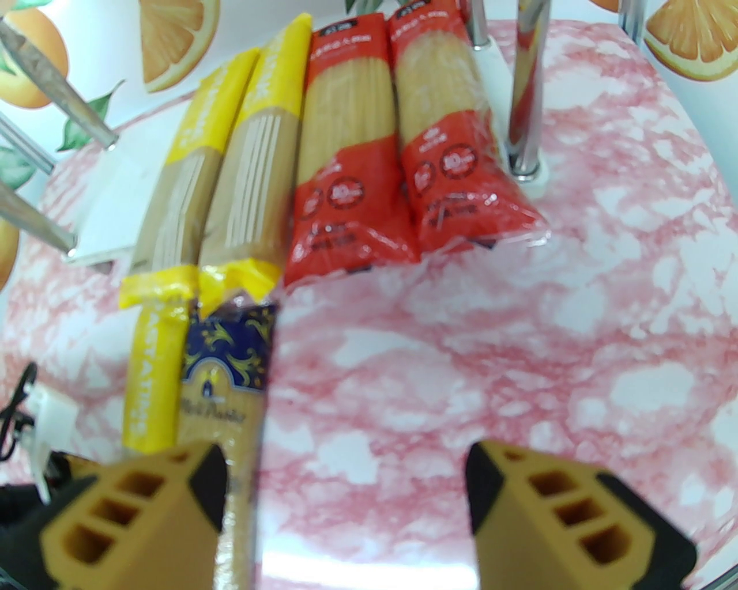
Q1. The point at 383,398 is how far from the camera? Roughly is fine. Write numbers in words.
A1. twenty-seven centimetres

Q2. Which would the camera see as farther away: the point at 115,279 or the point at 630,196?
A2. the point at 115,279

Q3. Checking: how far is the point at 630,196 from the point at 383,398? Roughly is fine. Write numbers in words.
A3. twenty-eight centimetres

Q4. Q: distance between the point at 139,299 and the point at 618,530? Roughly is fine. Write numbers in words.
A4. thirty centimetres

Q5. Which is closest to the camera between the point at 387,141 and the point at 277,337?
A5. the point at 387,141

